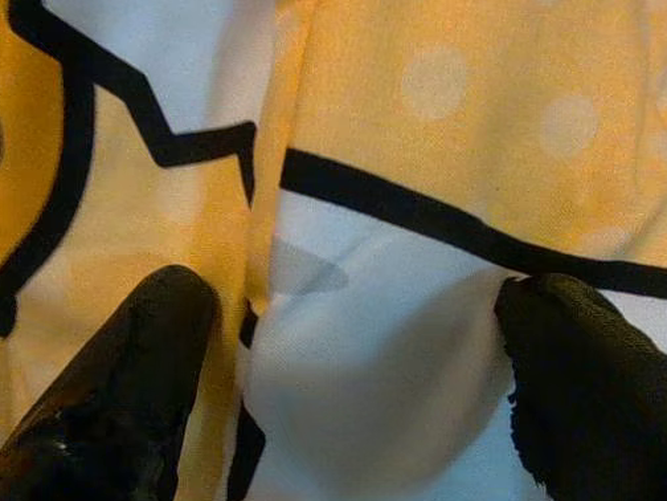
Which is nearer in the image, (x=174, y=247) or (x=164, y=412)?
(x=164, y=412)

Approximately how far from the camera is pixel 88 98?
10.2 cm

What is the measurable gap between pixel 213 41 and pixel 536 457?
92mm

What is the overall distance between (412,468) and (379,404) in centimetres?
1.4

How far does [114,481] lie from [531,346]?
0.216ft

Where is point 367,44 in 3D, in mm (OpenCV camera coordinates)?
(5, -32, 82)

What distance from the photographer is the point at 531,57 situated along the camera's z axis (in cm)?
9.0

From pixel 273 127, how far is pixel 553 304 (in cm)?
5.4

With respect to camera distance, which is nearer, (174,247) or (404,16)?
(404,16)

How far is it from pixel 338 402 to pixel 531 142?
2.24 inches

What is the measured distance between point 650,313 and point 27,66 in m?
0.128

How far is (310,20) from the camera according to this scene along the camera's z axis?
83 millimetres

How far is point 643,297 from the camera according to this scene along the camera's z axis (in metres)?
0.105

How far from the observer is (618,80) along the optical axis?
0.097 meters

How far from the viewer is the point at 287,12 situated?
85 mm

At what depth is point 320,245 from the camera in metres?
0.090

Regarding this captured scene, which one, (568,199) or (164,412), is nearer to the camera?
(164,412)

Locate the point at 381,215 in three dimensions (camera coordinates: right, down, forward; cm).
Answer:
(0.8, -0.6, 9.0)

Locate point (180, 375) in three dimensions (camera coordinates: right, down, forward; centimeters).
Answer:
(-2.2, 1.8, 7.6)

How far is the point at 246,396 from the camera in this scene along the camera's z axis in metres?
0.096

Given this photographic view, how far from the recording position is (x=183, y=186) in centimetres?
10.5
